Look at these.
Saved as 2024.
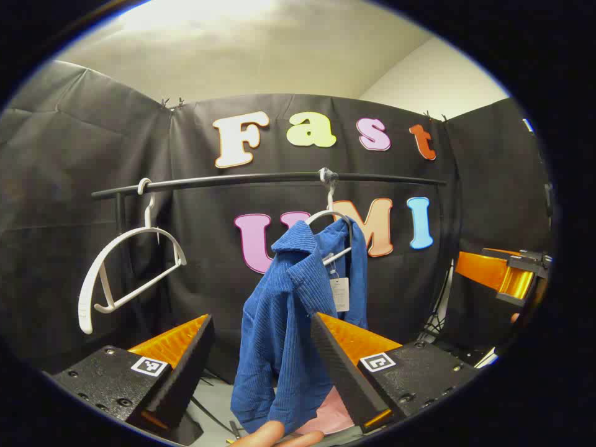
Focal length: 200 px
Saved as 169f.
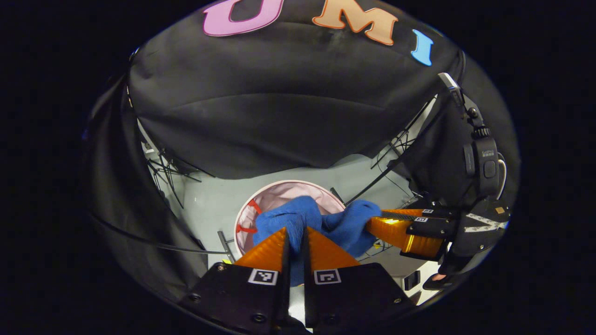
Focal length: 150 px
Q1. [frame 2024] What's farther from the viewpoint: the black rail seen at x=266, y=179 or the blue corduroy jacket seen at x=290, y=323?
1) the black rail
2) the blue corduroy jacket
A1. 1

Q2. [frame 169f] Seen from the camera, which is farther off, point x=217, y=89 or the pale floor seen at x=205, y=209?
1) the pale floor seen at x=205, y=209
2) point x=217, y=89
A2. 1

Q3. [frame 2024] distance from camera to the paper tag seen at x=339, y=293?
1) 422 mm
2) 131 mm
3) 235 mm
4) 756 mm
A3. 1

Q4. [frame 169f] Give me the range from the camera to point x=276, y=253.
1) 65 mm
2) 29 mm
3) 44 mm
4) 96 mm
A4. 4

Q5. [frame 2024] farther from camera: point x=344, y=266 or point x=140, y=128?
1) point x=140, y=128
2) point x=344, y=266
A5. 1

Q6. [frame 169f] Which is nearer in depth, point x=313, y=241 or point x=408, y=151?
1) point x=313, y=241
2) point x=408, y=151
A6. 1

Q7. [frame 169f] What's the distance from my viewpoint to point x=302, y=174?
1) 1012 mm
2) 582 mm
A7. 1

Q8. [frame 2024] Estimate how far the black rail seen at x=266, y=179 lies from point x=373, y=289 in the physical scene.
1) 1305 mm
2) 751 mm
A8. 2

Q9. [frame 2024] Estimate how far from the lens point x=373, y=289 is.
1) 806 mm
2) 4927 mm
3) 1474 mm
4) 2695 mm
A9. 1

